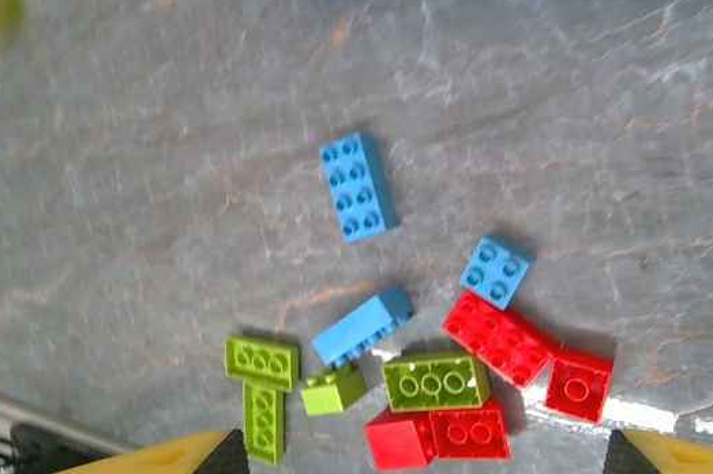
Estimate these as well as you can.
[request] Longest side of the red block at (x=464, y=433) — how long?
A: 2.4 cm
B: 4.7 cm
[reply] B
[request] What's the biggest dimension of the green brick at (x=434, y=380)?
A: 3.9 cm
B: 6.8 cm
C: 2.3 cm
D: 11.6 cm
[reply] B
[request] For a two-finger grasp, how wide is the green brick at (x=434, y=380)?
A: 3.6 cm
B: 6.2 cm
[reply] A
[request] I'm wondering whether the blue brick at (x=352, y=158) is less wide than 5 cm.
A: Yes
B: No
[reply] A
[request] Set the gripper width for the red block at (x=464, y=433): how wide is it?
A: 3.0 cm
B: 11.5 cm
C: 5.8 cm
[reply] A
